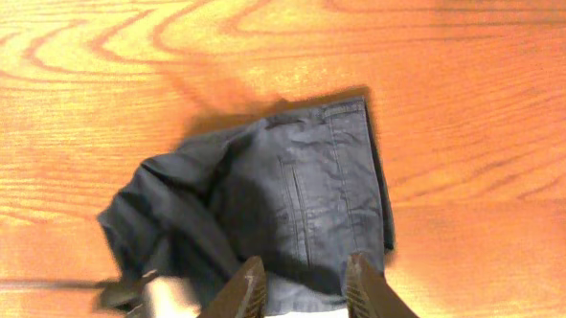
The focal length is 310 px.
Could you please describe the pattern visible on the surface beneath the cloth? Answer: The surface has a wavy wood grain pattern.
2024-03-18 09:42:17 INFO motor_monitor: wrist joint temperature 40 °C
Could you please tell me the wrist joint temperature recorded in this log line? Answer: The recorded wrist joint temperature is 40 °C.
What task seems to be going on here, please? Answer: Folding a dark garment
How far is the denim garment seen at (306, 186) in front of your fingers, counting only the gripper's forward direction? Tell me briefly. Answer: 27.7 cm.
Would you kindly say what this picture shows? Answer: A dark, partly folded piece of fabric lies on an orange-brown wooden surface, with dark gripper fingers visible at the bottom edge.
